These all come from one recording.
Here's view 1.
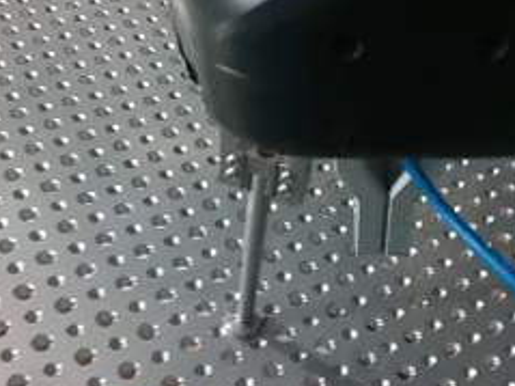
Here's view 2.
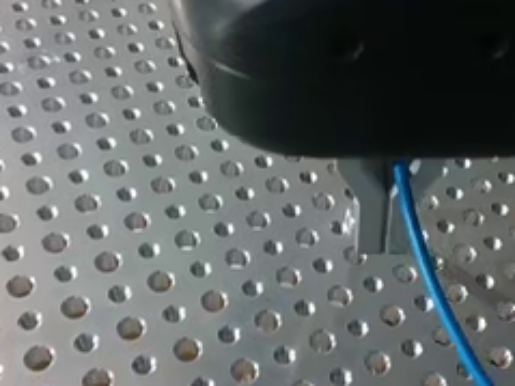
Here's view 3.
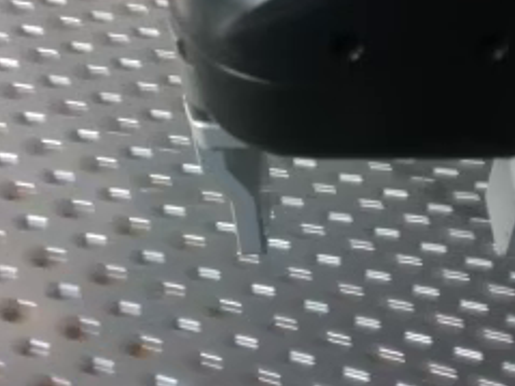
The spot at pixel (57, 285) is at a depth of 22.0cm.
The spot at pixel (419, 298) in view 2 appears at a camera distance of 23.9cm.
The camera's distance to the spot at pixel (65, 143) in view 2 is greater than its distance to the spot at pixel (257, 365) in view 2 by 5.9cm.
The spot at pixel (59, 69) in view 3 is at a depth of 26.8cm.
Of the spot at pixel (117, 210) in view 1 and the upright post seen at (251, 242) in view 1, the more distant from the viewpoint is the spot at pixel (117, 210) in view 1.
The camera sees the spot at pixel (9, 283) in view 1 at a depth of 32.2cm.
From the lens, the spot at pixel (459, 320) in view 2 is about 23.3cm away.
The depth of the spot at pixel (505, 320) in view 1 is 32.7cm.
